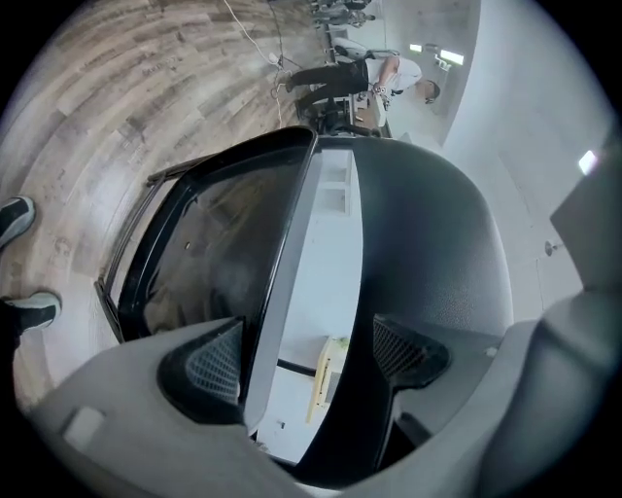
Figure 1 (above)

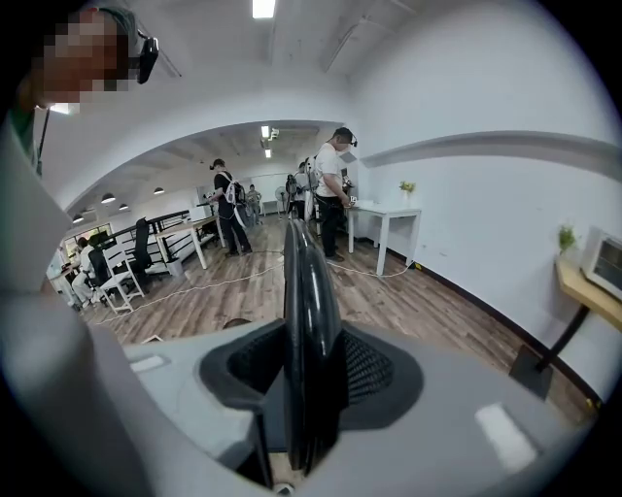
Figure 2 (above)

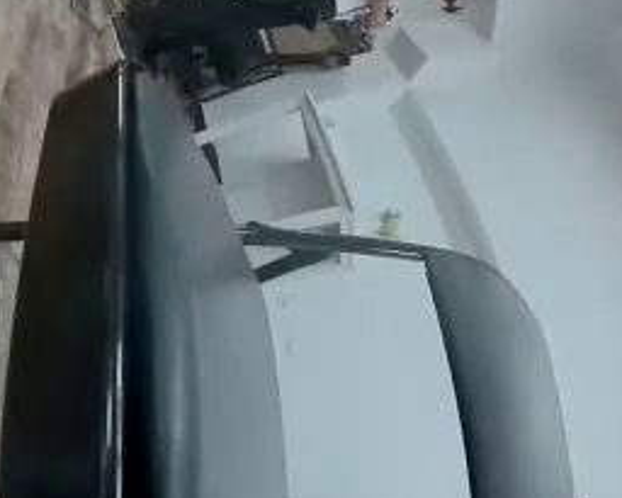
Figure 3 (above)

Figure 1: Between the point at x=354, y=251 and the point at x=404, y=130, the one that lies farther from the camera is the point at x=404, y=130.
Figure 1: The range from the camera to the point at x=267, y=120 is 1.1 meters.
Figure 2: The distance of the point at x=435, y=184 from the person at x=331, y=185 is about 1.2 meters.
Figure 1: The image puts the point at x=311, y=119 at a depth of 2.2 meters.
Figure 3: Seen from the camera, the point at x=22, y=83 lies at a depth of 0.7 meters.
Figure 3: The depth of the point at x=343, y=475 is 1.8 meters.
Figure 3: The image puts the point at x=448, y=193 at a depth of 2.6 meters.
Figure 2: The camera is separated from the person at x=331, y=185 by 1.6 meters.
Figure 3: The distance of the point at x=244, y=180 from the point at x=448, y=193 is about 1.3 meters.
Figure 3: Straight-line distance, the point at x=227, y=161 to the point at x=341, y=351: 1.6 meters.
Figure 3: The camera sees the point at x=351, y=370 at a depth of 2.1 meters.
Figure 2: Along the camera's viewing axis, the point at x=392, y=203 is 2.0 meters out.
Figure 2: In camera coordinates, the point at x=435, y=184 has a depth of 1.2 meters.
